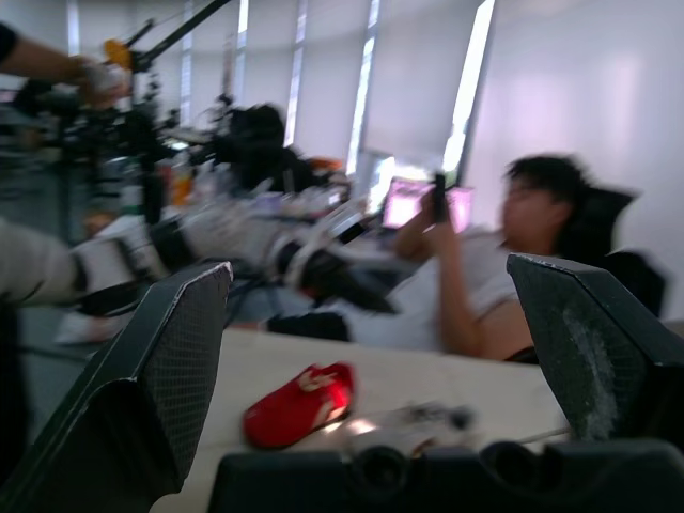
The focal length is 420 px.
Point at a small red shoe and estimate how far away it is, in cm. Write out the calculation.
Pixel: (316, 400)
Opposite edges: (288, 383), (313, 431)
Apparent size = sqrt((313 - 288)^2 + (431 - 383)^2) = 54 px
Physical size ≈ 6.4 cm
Depth = focal length * physical size / apparent size = 420 * 6.4 / 54 = 49.8 cm
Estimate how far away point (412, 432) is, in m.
0.469
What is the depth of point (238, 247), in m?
0.453
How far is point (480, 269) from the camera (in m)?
1.004
